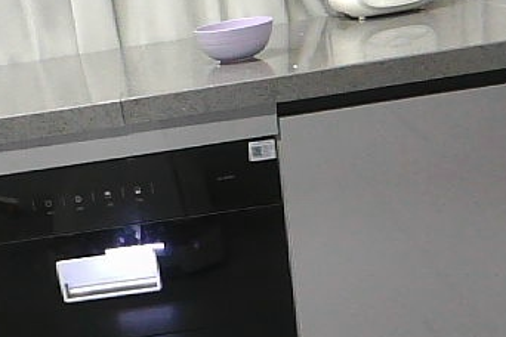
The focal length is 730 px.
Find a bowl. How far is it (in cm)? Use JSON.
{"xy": [231, 40], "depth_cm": 117.0}
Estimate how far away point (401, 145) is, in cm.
110.0
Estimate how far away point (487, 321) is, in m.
1.248
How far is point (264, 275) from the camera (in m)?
1.192
